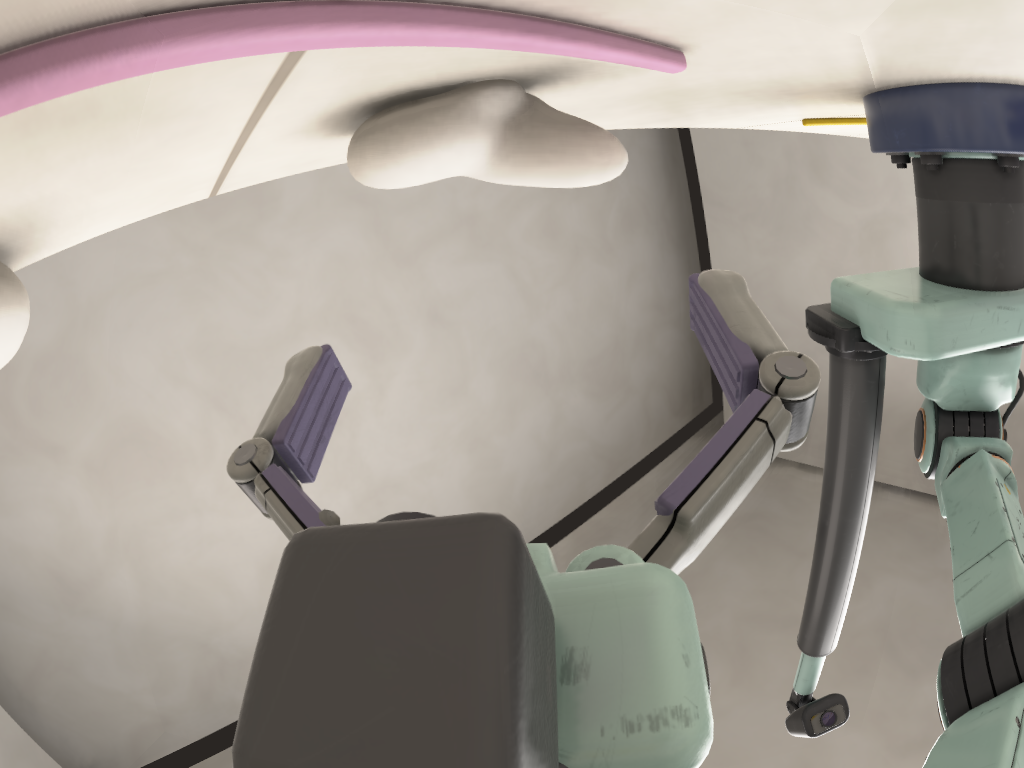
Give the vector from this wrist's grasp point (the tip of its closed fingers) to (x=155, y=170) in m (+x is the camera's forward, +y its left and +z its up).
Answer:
(0.013, 0.126, 0.062)

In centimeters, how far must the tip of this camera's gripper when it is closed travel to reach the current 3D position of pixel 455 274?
204.1

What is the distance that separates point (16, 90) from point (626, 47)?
0.15 metres

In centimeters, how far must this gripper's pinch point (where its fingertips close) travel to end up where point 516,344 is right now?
224.3

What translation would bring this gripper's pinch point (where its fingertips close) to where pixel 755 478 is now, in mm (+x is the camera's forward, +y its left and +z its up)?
(-49, -43, -30)

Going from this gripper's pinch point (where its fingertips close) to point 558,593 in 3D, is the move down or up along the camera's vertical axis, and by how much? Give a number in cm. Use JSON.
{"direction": "down", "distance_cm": 3.8}

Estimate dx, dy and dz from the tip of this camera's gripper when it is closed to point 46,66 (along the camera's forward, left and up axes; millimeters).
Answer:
(-87, 66, 32)

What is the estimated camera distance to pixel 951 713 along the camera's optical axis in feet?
0.41

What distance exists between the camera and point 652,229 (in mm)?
2885

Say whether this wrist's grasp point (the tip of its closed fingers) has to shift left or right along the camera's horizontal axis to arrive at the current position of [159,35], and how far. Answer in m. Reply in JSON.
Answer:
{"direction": "left", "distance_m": 0.053}

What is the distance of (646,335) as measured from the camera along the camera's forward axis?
2.97m

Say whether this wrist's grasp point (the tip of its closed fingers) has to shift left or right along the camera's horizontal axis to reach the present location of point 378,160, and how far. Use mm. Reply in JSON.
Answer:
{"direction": "left", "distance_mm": 45}

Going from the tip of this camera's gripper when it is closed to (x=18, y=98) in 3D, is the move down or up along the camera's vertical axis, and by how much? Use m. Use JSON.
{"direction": "up", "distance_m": 0.028}

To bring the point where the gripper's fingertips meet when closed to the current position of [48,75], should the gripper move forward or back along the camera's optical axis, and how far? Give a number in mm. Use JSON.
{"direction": "back", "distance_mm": 86}

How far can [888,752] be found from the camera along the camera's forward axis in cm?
104.9

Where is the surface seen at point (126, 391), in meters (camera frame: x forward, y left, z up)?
(1.363, 1.268, -0.025)

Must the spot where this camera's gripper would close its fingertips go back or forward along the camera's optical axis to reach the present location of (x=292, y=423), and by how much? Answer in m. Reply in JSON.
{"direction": "back", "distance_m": 0.020}

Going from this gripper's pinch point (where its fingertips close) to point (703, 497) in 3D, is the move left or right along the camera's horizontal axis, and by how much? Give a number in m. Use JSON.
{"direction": "right", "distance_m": 0.030}
